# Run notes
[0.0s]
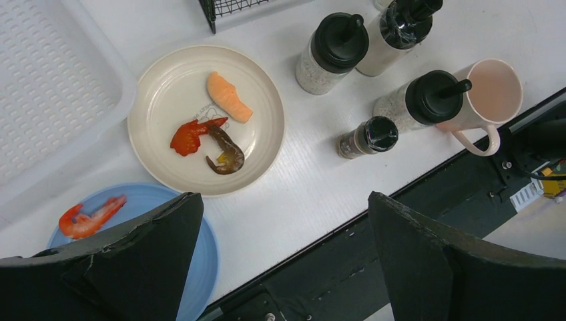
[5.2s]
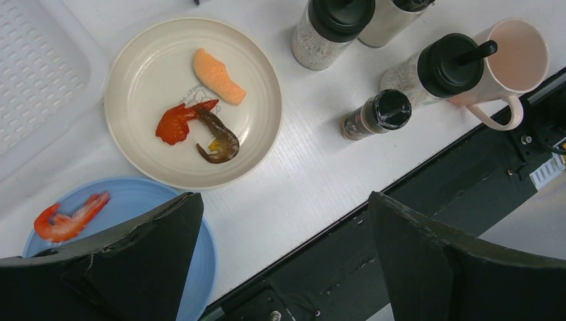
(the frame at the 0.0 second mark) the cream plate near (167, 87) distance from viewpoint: 383mm
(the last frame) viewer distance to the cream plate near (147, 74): 340mm
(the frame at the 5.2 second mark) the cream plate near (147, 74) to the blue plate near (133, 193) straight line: 142mm
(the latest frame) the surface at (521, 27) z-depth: 337mm
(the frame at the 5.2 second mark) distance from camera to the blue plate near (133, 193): 335mm
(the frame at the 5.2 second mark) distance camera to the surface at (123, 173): 339mm
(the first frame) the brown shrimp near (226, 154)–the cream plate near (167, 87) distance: 117mm
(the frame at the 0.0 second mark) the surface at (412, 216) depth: 104mm
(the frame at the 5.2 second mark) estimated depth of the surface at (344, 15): 270mm
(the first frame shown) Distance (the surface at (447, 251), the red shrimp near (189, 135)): 346mm
